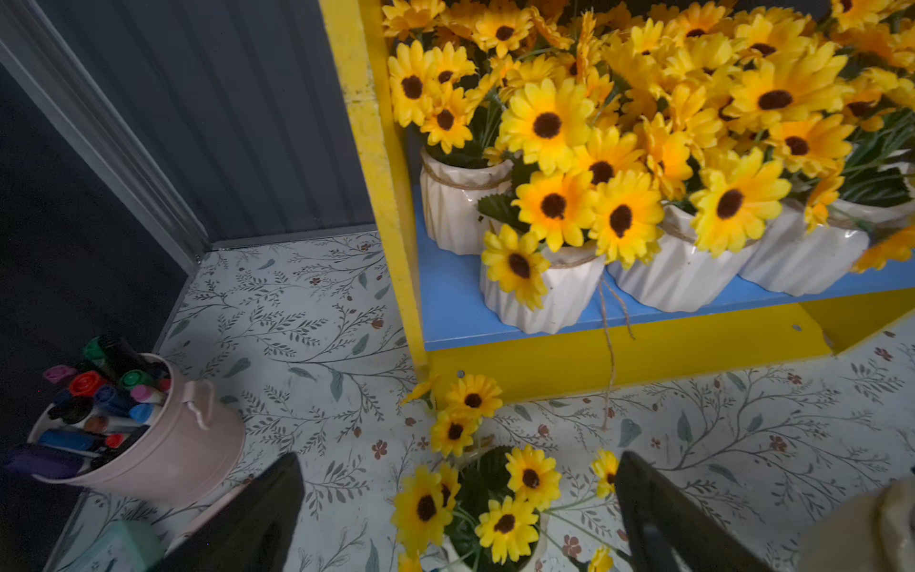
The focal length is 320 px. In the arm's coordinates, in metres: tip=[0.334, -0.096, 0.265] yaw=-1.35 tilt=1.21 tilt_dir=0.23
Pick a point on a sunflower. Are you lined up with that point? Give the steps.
Sunflower: pixel (506, 531)
Where the gripper would land, going straight down: (460, 542)
Error right in the image ≈ 0.029 m
Error up in the image ≈ 0.002 m
Image right, in the arm's axes = (cos(yaw), sin(yaw)) = (cos(-1.35), sin(-1.35)) = (0.219, -0.976)
Image up, in the arm's axes = (-sin(yaw), cos(yaw)) = (0.976, 0.219)
Move = error right × image right + error up × image up = 0.029 × (0.219, -0.976) + 0.002 × (0.976, 0.219) = (0.008, -0.028) m
New position = tip + move = (0.334, -0.096) + (0.008, -0.028) = (0.342, -0.124) m
Distance to move = √(0.008² + (-0.028)²) = 0.029 m
Lined up (within 0.02 m)? 0.029 ≥ 0.02, so no
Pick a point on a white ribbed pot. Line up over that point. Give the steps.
White ribbed pot: pixel (452, 187)
Where the gripper would land, going straight down: (460, 542)
Error right in the image ≈ -0.004 m
Error up in the image ≈ 0.198 m
Image right, in the arm's axes = (cos(yaw), sin(yaw)) = (cos(-1.35), sin(-1.35)) = (0.219, -0.976)
Image up, in the arm's axes = (-sin(yaw), cos(yaw)) = (0.976, 0.219)
Move = error right × image right + error up × image up = -0.004 × (0.219, -0.976) + 0.198 × (0.976, 0.219) = (0.192, 0.047) m
New position = tip + move = (0.334, -0.096) + (0.192, 0.047) = (0.526, -0.049) m
Distance to move = √(0.192² + 0.047²) = 0.198 m
Already lined up (within 0.02 m)? 0.198 ≥ 0.02, so no
